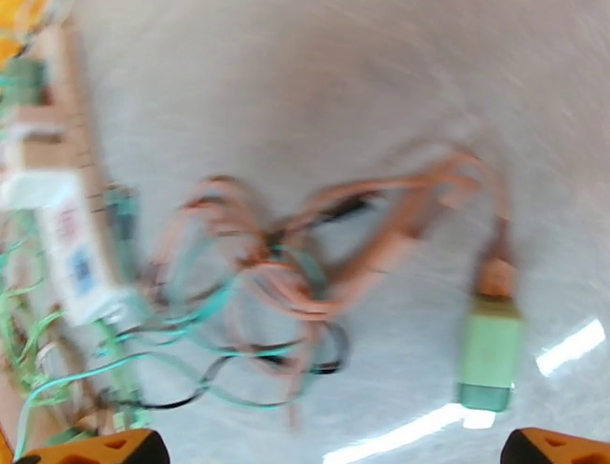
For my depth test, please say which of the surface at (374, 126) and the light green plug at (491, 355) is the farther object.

the surface at (374, 126)

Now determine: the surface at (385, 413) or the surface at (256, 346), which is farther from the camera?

the surface at (256, 346)

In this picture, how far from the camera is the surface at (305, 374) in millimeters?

227mm

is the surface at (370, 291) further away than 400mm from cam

no

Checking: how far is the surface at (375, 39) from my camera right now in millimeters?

199mm

